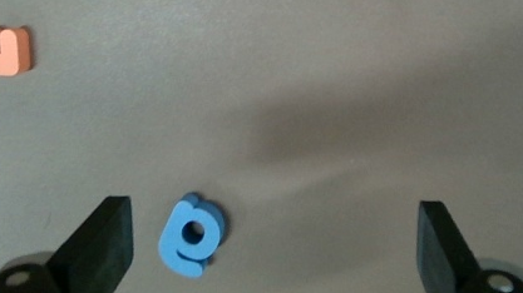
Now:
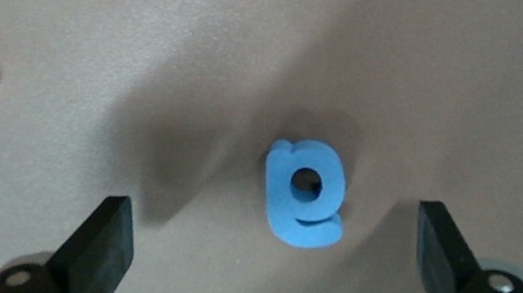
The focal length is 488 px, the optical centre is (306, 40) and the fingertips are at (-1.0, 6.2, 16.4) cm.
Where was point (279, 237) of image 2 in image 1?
[163, 260]
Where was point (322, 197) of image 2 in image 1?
[201, 245]
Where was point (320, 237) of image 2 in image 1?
[188, 270]
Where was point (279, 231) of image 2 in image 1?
[164, 256]
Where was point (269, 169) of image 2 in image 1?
[173, 212]
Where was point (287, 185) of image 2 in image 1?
[181, 228]
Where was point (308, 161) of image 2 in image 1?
[201, 218]
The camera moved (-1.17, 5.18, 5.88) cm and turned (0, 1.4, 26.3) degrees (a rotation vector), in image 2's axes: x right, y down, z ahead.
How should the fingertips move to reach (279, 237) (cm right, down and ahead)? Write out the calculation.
Same point in image 1: (163, 260)
Lens distortion: small
Corrected for the turn = (163, 260) rotated by (0, -1.4, -26.3) degrees = (264, 305)
Disparity in y = 305 − 237 = 68 px
Pixels from centre = 305 − 40 = 265 px
Depth = (focal length × move down − pixels from centre × move ahead) ÷ disparity = (488 × 5.18 − 265 × 5.88) ÷ 68 = (2527.84 − 1558.2) ÷ 68 = 969.64 ÷ 68 = 14.3 cm
Right of the camera = (x − centre x) × depth ÷ focal length = (279 − 306) × 14.3 ÷ 488 = -0.8 cm
Down from the camera = (y − centre y) × depth ÷ focal length = (237 − 40) × 14.3 ÷ 488 = 5.8 cm
Offset = (right, down, depth) − fingertips = (-0.8, 5.8, 14.3) − (-1.0, 6.2, 16.4) = (0.2, -0.4, -2.1) cm
If I closed now, would that point be between the fingertips? yes
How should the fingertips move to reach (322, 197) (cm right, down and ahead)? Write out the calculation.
Same point in image 1: (201, 245)
Lens distortion: small
Corrected for the turn = (201, 245) rotated by (0, -1.4, -26.3) degrees = (291, 274)
Disparity in y = 274 − 197 = 77 px
Pixels from centre = 274 − 40 = 234 px
Depth = (focal length × move down − pixels from centre × move ahead) ÷ disparity = (488 × 5.18 − 234 × 5.88) ÷ 77 = (2527.84 − 1375.92) ÷ 77 = 1151.92 ÷ 77 = 15.0 cm
Right of the camera = (x − centre x) × depth ÷ focal length = (322 − 306) × 15.0 ÷ 488 = 0.5 cm
Down from the camera = (y − centre y) × depth ÷ focal length = (197 − 40) × 15.0 ÷ 488 = 4.8 cm
Offset = (right, down, depth) − fingertips = (0.5, 4.8, 15.0) − (-1.0, 6.2, 16.4) = (1.5, -1.4, -1.4) cm
If I closed now, would that point be between the fingertips? maybe
